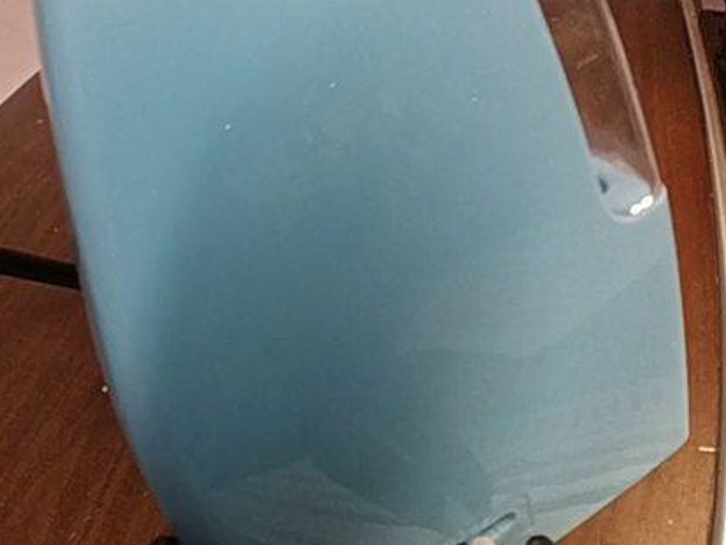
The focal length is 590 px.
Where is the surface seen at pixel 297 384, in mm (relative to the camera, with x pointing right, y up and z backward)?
(-9, -15, -78)

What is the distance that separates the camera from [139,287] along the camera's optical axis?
0.231 feet

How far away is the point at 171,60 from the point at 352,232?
31mm

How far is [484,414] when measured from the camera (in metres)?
0.09

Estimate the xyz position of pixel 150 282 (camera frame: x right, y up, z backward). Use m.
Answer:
(-0.027, -0.001, -0.071)

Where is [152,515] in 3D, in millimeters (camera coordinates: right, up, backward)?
(-88, -102, -223)

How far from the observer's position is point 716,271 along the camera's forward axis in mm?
247

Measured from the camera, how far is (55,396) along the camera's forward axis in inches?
10.90

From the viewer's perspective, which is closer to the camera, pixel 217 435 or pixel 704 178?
pixel 217 435

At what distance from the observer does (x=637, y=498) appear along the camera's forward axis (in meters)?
0.19

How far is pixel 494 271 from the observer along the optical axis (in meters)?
0.08

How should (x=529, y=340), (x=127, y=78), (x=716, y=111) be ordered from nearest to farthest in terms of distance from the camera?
1. (x=127, y=78)
2. (x=529, y=340)
3. (x=716, y=111)

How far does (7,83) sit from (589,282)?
2.473 ft

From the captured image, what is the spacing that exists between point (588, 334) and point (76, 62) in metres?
0.08

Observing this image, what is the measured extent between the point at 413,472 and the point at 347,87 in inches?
2.23

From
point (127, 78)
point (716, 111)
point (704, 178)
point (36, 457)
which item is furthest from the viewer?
point (716, 111)

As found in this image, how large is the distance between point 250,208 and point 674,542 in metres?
0.19

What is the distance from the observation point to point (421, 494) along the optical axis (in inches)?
3.50

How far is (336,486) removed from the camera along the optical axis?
3.32 inches

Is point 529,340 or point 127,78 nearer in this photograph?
point 127,78

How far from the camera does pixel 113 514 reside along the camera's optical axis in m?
0.23

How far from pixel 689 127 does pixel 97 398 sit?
1.208 feet

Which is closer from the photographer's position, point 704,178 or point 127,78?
point 127,78
